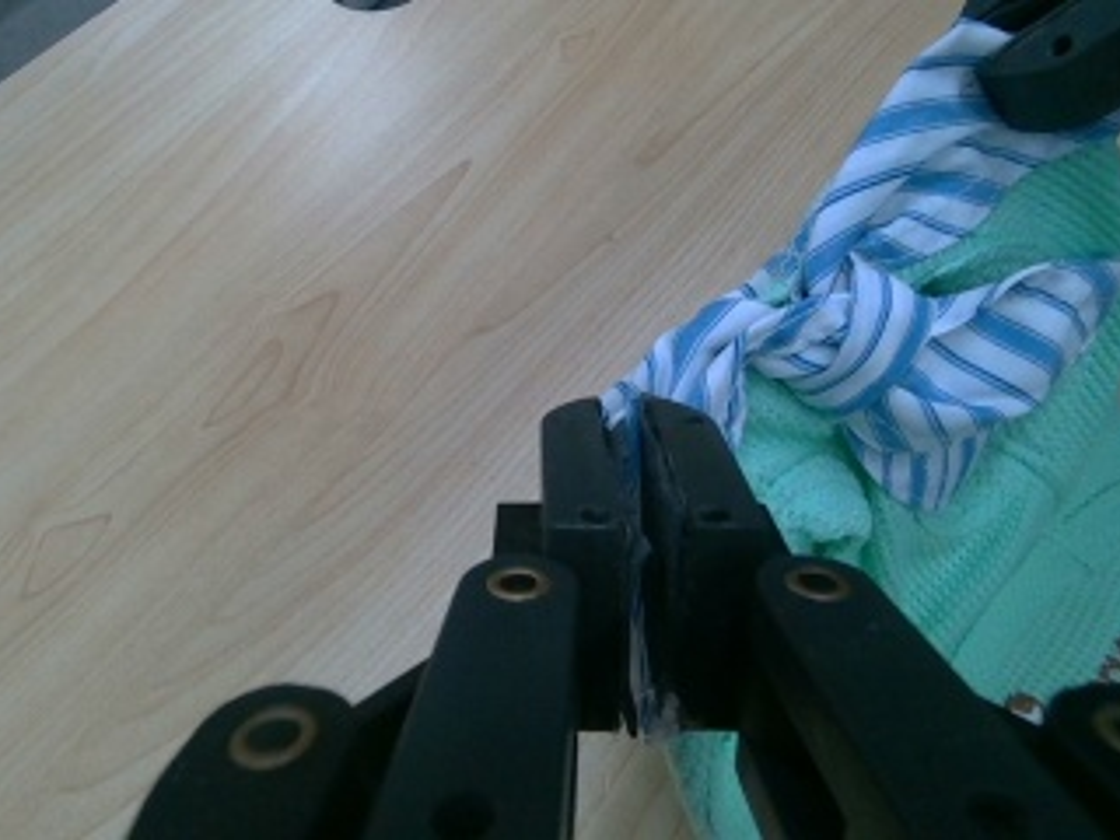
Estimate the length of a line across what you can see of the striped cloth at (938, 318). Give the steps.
Physical span ≈ 4.5 cm
Opposite edges: (816, 204), (1034, 407)
Span in pixels = sqrt((1034 - 816)^2 + (407 - 204)^2) = 298 px
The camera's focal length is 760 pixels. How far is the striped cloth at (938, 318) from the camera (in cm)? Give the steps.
Depth = focal length * physical span / span in pixels = 760 * 4.5 / 298 = 11.5 cm
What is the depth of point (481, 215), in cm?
27.1
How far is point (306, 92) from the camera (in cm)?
30.0
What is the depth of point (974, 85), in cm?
10.8
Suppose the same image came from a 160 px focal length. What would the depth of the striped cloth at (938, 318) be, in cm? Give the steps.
Depth = focal length * physical span / span in pixels = 160 * 4.5 / 298 = 2.4 cm
